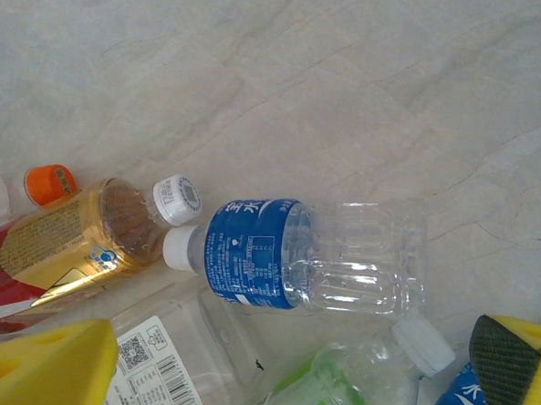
Scanning the photo bottom row first and moving up, which gets encountered later, the blue-labelled bottle at (285, 254) or the orange cap at (49, 183)?
the orange cap
Which way should I push the orange cap at (49, 183) to get it farther from the blue-labelled bottle at (285, 254): left or right, from the camera's view?
left
If a cursor that belongs on the blue-labelled bottle at (285, 254) sat on the orange cap at (49, 183) instead, which way would it be off, right or left?
left
